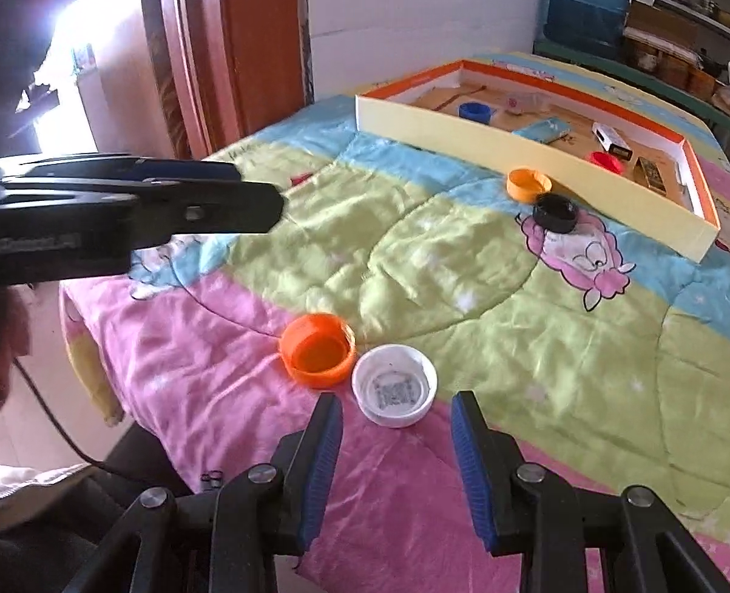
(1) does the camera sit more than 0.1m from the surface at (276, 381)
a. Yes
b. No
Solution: a
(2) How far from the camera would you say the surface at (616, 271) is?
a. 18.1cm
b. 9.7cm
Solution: a
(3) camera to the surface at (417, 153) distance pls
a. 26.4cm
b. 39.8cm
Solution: a
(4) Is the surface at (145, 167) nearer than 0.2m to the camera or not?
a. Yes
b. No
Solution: a
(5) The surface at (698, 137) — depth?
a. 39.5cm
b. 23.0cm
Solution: a
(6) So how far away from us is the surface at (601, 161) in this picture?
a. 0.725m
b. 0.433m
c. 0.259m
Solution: c
